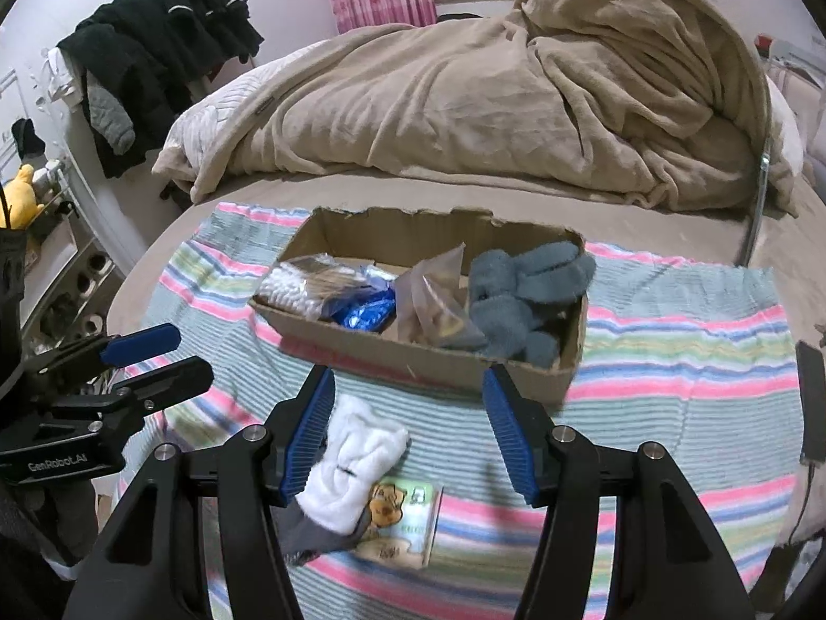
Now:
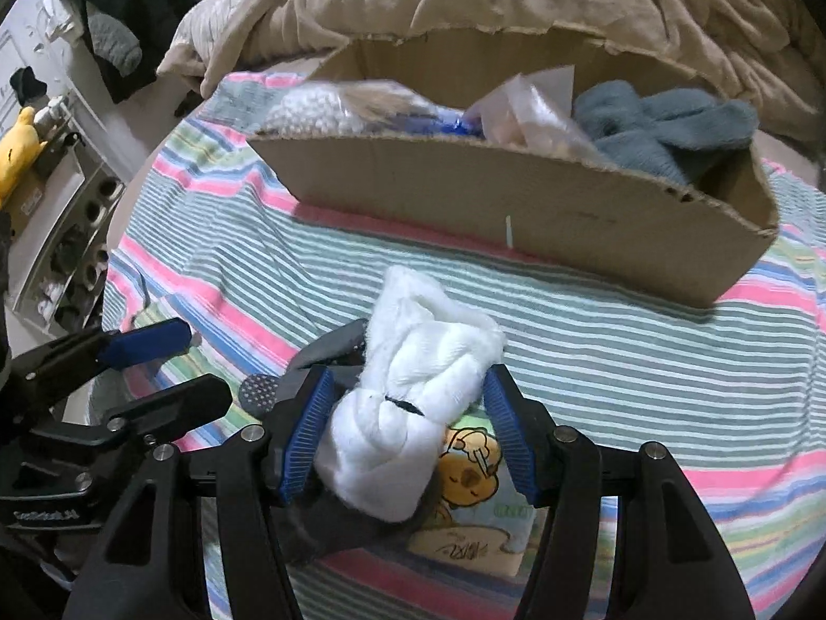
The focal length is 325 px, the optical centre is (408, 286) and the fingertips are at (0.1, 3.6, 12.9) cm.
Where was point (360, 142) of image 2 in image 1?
[320, 325]
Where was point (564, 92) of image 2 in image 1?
[454, 270]
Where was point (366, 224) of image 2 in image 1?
[327, 358]
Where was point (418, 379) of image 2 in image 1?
[355, 458]
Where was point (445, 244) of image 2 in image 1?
[375, 374]
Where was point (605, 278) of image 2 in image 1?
[476, 395]
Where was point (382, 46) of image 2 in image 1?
[337, 217]
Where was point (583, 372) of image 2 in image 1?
[456, 453]
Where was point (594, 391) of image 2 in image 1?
[462, 463]
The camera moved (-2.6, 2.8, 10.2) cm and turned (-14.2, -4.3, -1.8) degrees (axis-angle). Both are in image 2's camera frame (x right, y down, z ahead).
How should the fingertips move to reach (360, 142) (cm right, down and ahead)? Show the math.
Match in image 1: (320, 325)
Lens distortion: too large to triangulate
Depth: about 12.1 cm
Right of the camera: about -1.9 cm
Down from the camera: about -5.8 cm
Offset = (right, down, depth) - fingertips = (-1.9, -5.8, 12.1) - (0.1, 3.6, 12.9) = (-2.0, -9.4, -0.8) cm
If I closed now, would that point be between the fingertips? no
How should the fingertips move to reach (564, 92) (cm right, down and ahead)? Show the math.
Match in image 1: (454, 270)
Lens distortion: too large to triangulate
Depth: about 13.2 cm
Right of the camera: about 8.1 cm
Down from the camera: about -10.0 cm
Offset = (right, down, depth) - fingertips = (8.1, -10.0, 13.2) - (0.1, 3.6, 12.9) = (8.0, -13.6, 0.3) cm
If I closed now, would that point be between the fingertips? no
